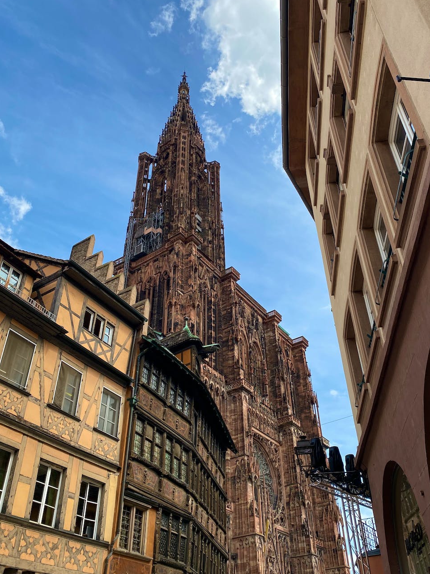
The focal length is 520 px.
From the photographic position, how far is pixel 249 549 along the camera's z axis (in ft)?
114

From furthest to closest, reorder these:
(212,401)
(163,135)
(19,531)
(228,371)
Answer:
(163,135) > (228,371) > (212,401) > (19,531)

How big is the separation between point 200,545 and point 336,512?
33756mm

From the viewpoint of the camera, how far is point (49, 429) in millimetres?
11035

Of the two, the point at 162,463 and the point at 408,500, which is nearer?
the point at 408,500

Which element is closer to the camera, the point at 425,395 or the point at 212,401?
the point at 425,395

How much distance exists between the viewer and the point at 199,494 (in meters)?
17.4

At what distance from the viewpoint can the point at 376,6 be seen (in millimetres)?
7869

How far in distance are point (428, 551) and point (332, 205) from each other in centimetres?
810

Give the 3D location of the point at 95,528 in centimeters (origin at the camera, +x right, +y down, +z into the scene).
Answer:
(-264, 530, 1131)

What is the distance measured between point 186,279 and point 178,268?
125 centimetres

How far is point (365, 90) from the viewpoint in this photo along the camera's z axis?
9169 mm

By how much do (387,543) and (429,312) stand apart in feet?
21.8

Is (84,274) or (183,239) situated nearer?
(84,274)

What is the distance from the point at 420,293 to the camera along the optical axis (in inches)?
278

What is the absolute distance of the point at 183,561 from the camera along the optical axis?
1456 cm

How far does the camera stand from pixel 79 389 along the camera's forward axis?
12292 millimetres

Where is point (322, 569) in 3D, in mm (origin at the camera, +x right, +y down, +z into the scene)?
(8793, 23128, 41720)

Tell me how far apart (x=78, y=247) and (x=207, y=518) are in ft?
34.7

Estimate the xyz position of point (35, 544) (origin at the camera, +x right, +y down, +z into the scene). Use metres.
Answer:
(-3.40, 4.86, 9.72)

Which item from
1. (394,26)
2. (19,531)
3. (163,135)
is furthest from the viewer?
(163,135)

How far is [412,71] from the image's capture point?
672 centimetres

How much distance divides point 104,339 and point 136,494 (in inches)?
159
